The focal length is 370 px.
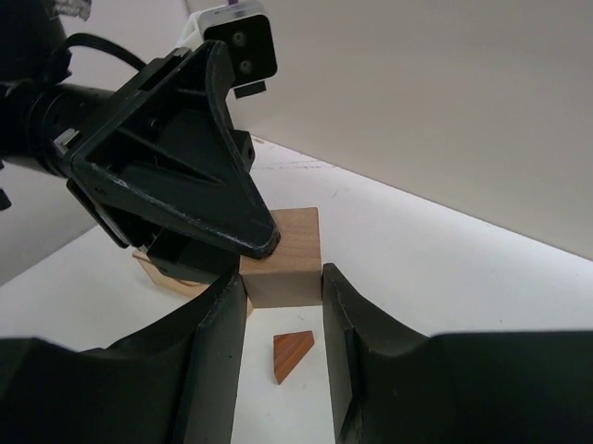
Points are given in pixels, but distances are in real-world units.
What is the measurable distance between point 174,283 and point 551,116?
0.480 meters

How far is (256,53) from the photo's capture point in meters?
0.229

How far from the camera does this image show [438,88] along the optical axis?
1.458 feet

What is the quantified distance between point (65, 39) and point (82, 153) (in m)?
0.103

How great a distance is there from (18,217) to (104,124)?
1.913ft

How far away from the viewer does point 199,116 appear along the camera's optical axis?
0.171m

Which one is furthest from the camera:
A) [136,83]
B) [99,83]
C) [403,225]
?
[99,83]

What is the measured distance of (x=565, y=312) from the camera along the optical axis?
15.59 inches

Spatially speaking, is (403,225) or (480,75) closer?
(480,75)

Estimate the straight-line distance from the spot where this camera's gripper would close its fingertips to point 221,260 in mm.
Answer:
38

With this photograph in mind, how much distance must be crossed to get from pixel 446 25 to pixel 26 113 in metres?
0.401

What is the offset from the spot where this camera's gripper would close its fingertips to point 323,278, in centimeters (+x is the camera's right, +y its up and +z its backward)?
(1.4, 0.0, 2.0)

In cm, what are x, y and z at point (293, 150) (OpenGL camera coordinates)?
(-1.0, 14.4, -71.0)

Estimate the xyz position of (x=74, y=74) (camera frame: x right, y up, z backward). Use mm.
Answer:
(-359, 242, -581)

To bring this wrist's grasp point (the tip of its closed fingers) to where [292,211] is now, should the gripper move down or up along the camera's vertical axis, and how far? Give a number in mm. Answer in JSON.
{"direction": "up", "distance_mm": 25}

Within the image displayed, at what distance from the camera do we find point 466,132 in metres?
0.453

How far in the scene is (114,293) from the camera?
1.649ft

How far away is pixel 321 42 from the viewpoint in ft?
1.700

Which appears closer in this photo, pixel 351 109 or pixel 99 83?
pixel 351 109

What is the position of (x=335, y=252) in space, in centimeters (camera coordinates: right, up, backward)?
(5.2, -3.8, -50.6)

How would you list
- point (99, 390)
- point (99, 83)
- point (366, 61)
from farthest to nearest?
point (99, 83)
point (366, 61)
point (99, 390)

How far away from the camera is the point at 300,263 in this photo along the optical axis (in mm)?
131

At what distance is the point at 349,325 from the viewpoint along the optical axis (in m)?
0.084

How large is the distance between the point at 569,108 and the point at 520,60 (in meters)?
0.069

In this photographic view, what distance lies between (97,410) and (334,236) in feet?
1.608

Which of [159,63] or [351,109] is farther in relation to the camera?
[351,109]

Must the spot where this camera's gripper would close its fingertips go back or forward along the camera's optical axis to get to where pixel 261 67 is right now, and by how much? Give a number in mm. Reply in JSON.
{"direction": "forward", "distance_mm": 88}
